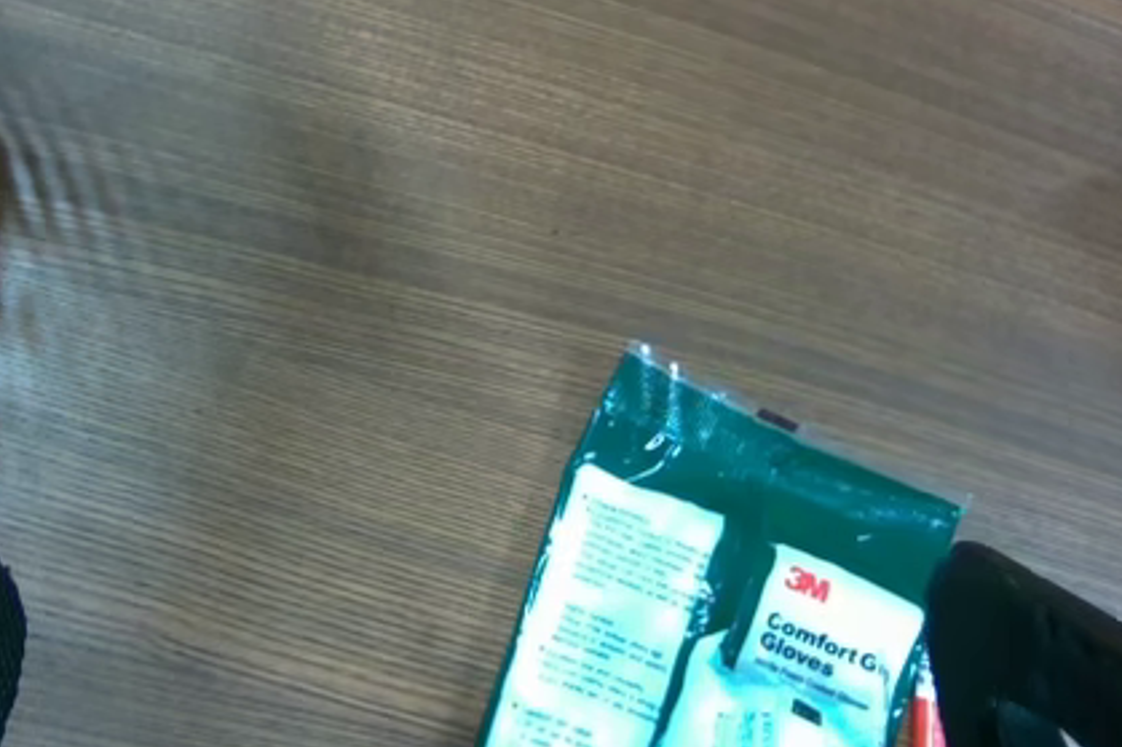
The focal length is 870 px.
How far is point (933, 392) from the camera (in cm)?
33.7
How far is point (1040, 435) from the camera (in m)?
0.340
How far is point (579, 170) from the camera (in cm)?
33.8
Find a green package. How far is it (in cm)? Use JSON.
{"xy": [716, 646], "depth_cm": 28.1}
